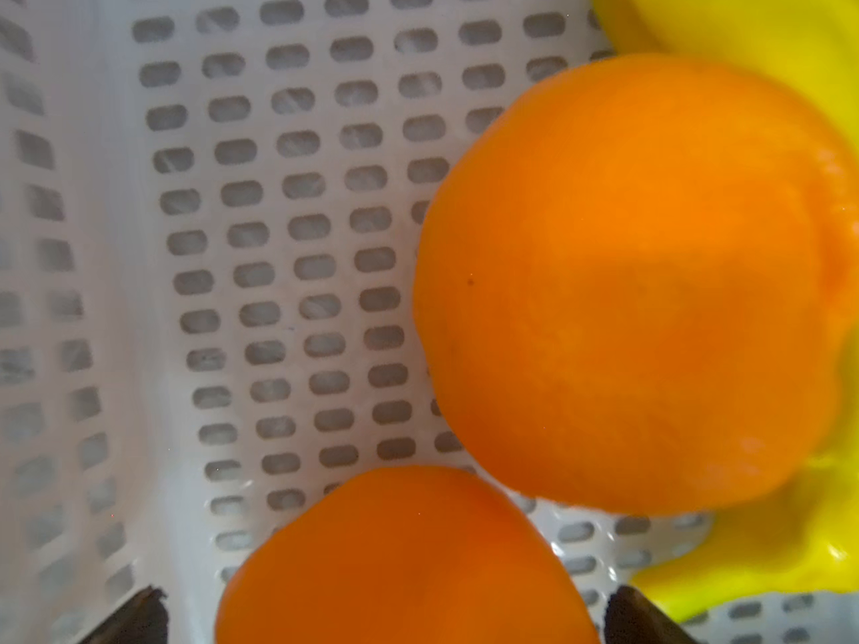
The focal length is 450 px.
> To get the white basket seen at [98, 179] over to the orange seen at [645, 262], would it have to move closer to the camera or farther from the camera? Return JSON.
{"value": "closer"}
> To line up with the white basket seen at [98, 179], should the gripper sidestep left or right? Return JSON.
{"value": "left"}
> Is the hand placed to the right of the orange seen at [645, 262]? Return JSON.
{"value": false}
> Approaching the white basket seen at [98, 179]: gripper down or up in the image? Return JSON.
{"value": "up"}
